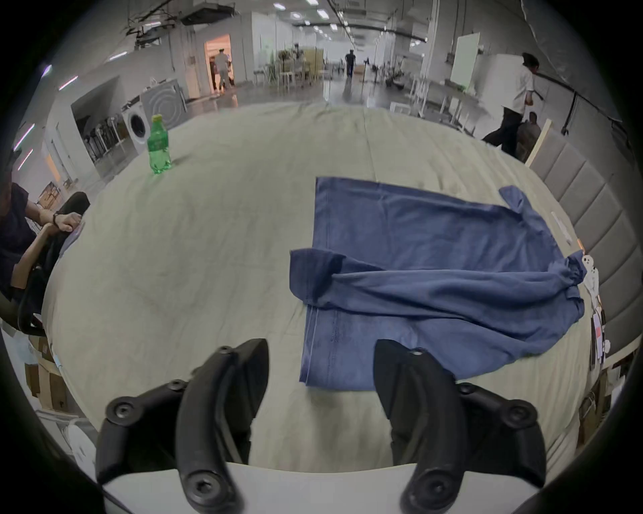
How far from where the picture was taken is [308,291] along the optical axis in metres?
0.16

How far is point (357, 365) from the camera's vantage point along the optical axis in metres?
0.15

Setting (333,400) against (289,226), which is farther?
(289,226)

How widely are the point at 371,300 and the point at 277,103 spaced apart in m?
0.92

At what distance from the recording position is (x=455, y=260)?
0.21 m

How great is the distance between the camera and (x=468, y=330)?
16.1cm

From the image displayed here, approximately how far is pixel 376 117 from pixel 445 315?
0.67 meters

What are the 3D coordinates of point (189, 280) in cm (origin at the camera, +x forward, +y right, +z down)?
(18.7, -15.5, 2.7)

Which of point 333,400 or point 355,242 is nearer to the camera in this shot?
point 333,400

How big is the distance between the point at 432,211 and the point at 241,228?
0.28 m

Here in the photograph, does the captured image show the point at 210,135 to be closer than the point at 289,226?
No

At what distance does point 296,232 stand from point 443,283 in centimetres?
17.6

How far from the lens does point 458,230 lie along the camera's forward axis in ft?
0.80

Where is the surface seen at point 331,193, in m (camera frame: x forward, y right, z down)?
(0.271, 0.014, -0.095)

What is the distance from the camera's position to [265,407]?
0.12m

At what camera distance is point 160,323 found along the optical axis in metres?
0.16

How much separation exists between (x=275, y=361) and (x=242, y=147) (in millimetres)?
444

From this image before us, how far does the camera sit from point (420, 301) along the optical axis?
16.7 cm

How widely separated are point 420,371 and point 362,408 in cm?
10.0

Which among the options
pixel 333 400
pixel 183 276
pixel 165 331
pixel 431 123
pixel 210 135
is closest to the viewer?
pixel 333 400

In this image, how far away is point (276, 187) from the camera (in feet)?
0.92

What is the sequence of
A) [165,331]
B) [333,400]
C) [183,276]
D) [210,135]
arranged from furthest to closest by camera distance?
[210,135]
[183,276]
[165,331]
[333,400]

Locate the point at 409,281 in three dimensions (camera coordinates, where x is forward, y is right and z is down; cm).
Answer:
(17.6, 8.7, 2.3)
